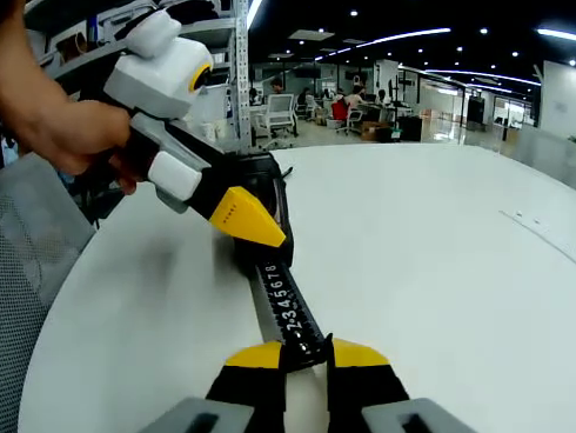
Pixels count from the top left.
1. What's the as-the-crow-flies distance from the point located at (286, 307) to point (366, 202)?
approx. 21 cm
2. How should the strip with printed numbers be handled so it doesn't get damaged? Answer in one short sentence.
Grip it gently by its end and pull it straight, without bending or twisting it.
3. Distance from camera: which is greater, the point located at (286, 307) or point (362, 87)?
point (362, 87)
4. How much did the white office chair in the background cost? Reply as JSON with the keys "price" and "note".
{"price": null, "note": "The price can't be told from the photo."}
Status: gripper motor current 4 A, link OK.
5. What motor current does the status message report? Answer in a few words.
4 A
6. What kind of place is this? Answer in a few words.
An open-plan office or workspace
